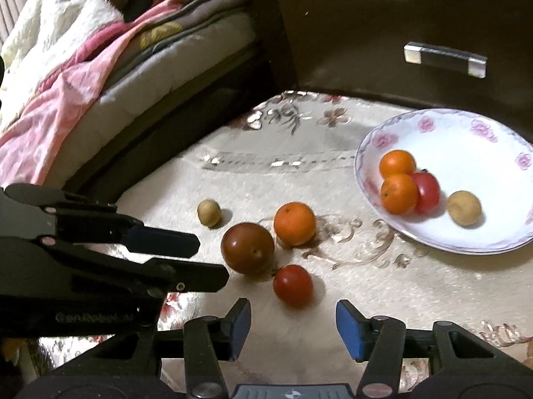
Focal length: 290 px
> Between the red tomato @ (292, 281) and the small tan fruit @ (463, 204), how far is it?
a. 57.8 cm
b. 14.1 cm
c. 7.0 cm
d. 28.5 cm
b
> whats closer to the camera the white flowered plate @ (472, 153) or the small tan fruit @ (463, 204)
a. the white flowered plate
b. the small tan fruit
b
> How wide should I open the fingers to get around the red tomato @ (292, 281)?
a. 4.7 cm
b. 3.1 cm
b
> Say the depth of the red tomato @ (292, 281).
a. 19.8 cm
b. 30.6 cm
a
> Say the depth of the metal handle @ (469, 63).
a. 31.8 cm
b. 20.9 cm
b
